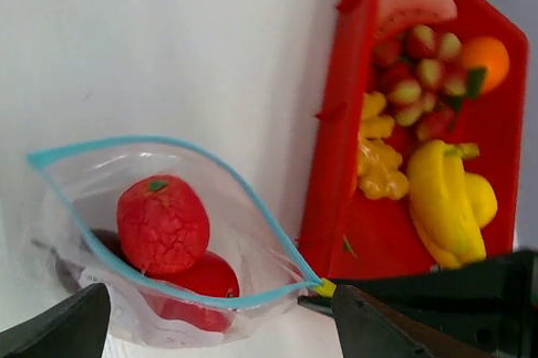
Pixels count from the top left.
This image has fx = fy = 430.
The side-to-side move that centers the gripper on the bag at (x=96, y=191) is 0.110 m to the left.
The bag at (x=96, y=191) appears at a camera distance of 0.358 m.
